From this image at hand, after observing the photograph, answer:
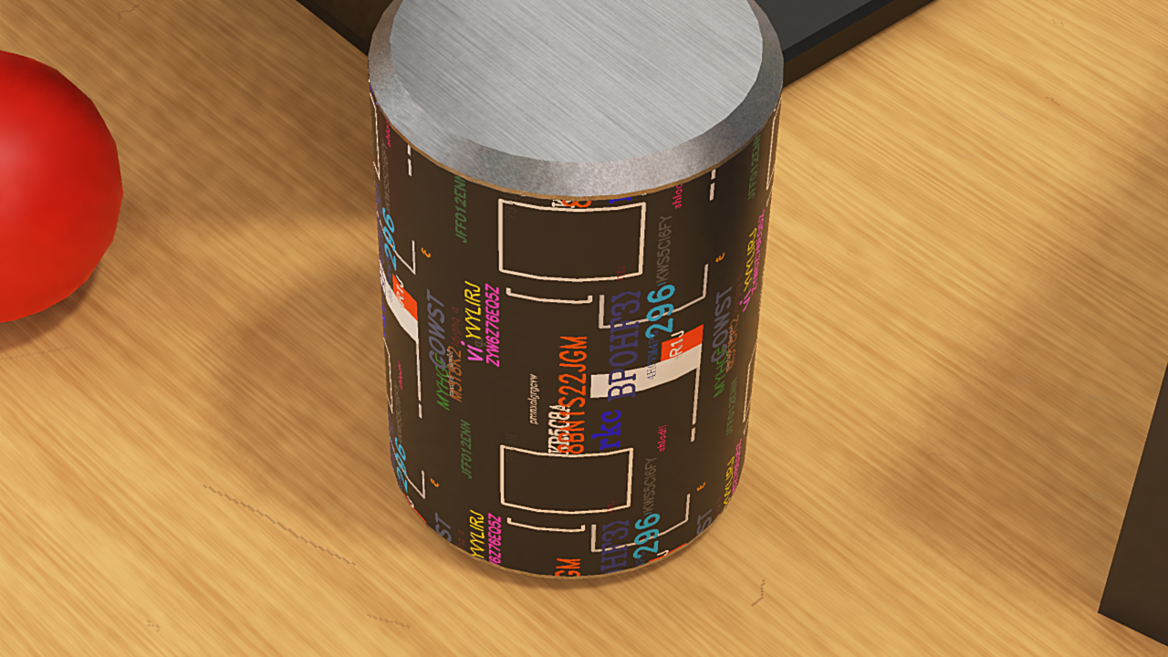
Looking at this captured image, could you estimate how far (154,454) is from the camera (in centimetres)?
49.8

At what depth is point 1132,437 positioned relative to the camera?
0.507 meters

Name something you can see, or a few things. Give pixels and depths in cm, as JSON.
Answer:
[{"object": "can", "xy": [571, 268], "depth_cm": 41.1}]

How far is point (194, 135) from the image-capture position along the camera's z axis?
22.41 inches

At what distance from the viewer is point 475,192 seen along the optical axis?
0.404 metres

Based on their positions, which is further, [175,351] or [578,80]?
[175,351]

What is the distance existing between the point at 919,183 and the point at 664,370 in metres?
0.149

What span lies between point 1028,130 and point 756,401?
0.378ft

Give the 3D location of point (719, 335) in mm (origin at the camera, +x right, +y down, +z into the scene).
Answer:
(25, 1, 440)

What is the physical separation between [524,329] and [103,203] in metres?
0.125

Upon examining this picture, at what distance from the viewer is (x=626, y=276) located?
0.414 m

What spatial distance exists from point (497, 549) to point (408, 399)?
36mm

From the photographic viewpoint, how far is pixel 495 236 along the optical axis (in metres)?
0.409

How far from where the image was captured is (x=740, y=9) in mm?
429

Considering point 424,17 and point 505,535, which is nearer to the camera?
point 424,17

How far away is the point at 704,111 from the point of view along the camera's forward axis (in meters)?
0.409

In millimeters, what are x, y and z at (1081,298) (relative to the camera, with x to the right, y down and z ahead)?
(112, -7, 536)

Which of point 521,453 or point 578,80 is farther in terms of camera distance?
point 521,453
